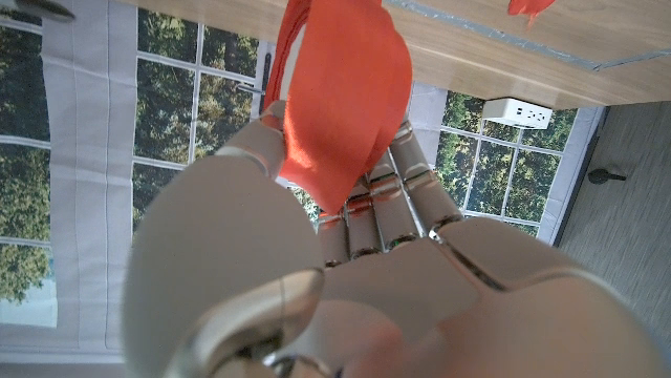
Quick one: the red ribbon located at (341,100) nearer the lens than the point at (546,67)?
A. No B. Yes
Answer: B. Yes
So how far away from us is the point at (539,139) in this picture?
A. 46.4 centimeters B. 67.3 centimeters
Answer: B. 67.3 centimeters
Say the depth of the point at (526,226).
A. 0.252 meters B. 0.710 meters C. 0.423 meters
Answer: B. 0.710 meters
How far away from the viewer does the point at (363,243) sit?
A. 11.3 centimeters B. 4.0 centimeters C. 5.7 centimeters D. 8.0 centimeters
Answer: A. 11.3 centimeters
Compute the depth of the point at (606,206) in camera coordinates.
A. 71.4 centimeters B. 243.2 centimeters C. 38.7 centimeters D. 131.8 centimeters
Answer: D. 131.8 centimeters
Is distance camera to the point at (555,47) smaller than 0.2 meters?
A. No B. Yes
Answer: A. No
